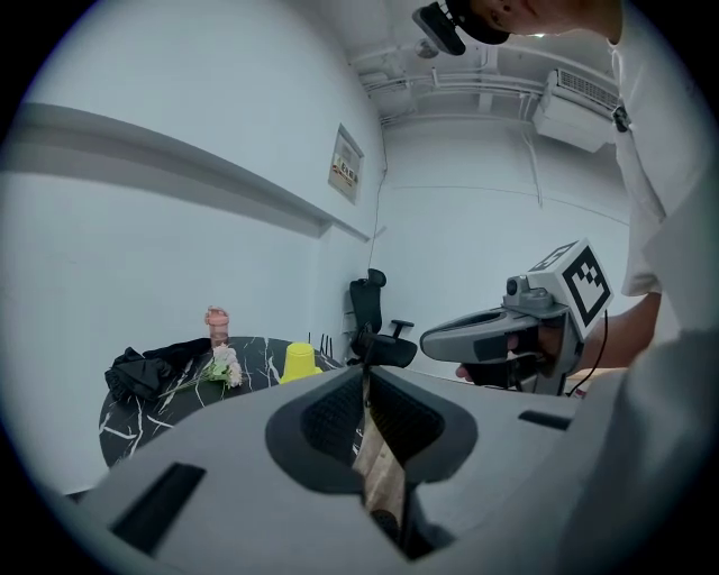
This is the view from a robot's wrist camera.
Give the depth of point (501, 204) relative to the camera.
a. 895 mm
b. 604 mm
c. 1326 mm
c. 1326 mm
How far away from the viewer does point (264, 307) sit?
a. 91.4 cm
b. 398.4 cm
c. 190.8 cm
a. 91.4 cm
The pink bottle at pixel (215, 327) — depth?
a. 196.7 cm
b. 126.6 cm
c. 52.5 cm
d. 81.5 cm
c. 52.5 cm
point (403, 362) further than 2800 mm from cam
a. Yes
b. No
b. No
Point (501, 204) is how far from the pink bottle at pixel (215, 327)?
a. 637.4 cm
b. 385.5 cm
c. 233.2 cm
c. 233.2 cm
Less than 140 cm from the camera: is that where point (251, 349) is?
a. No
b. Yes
b. Yes
